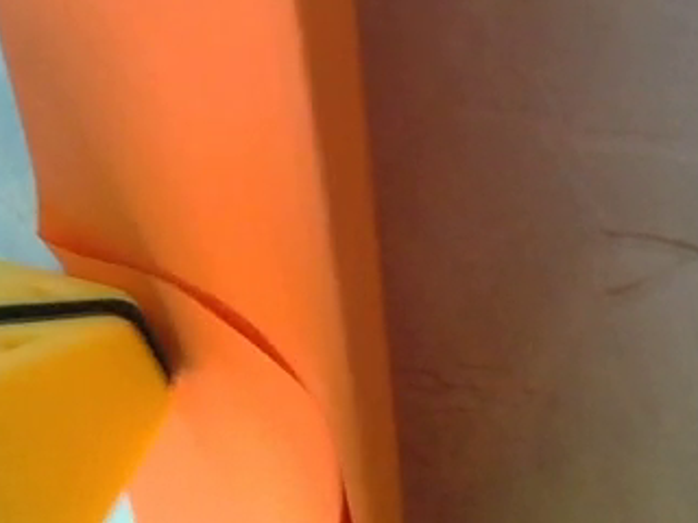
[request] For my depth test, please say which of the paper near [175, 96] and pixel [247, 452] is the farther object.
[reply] pixel [247, 452]
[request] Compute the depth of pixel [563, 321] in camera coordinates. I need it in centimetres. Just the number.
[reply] 6.9
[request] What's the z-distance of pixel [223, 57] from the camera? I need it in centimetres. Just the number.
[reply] 8.1
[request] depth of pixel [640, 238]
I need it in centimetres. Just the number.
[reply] 6.1
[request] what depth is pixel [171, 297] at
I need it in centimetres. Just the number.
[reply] 10.8
